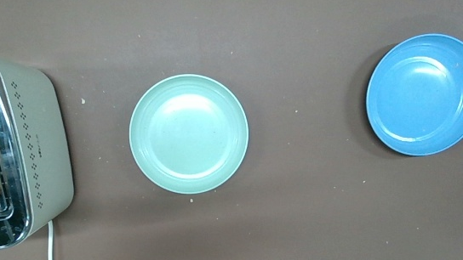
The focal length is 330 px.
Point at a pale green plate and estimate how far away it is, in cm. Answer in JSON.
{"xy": [188, 134], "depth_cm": 56.7}
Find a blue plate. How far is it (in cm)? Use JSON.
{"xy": [416, 96], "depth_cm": 55.7}
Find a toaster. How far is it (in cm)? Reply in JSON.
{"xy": [37, 147], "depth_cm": 45.0}
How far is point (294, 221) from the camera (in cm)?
60.6
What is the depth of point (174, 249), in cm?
61.1
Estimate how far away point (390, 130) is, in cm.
56.6
